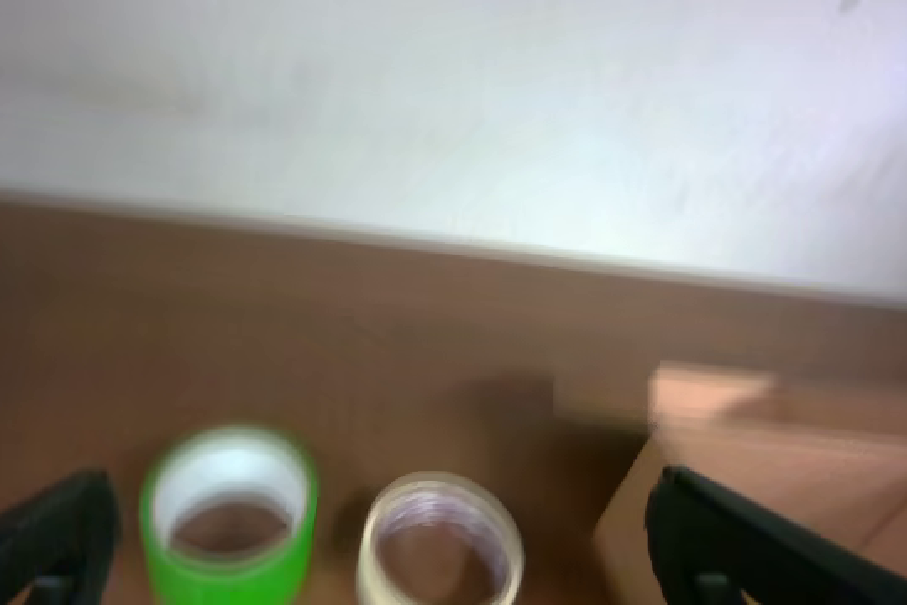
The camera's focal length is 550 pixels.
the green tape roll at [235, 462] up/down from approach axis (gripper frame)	down 0.15 m
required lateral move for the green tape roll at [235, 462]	left
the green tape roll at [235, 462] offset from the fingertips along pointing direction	0.18 m
